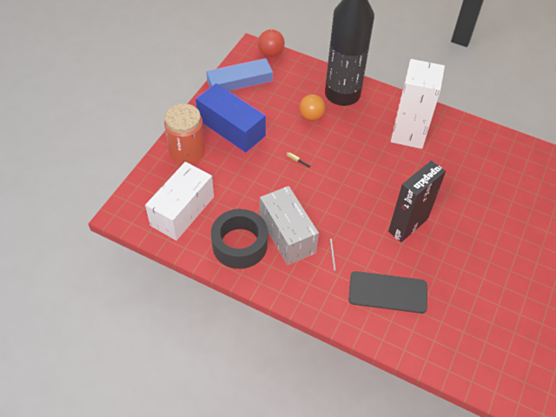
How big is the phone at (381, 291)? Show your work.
Real size: about 14.8 cm
Endpoints: (349, 287), (426, 297)
Size in the image = sqrt((426 - 349)^2 + (297 - 287)^2) = 78 px
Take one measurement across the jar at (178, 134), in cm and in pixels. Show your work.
Real size: about 7.6 cm
Endpoints: (166, 136), (202, 132)
Size in the image = sqrt((202 - 166)^2 + (136 - 132)^2) = 36 px
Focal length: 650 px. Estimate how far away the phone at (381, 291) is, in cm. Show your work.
Distance from the camera = focal length * real size / size in the image = 650 * 14.8 / 78 = 123.3 cm
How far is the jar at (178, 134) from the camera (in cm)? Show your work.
Distance from the camera = focal length * real size / size in the image = 650 * 7.6 / 36 = 137.2 cm
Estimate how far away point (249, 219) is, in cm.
131.2
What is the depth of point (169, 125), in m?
1.357
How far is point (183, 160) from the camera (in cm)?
142.9
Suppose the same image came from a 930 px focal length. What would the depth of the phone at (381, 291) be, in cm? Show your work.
Distance from the camera = focal length * real size / size in the image = 930 * 14.8 / 78 = 176.5 cm
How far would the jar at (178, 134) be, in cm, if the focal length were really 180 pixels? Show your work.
Distance from the camera = focal length * real size / size in the image = 180 * 7.6 / 36 = 38.0 cm
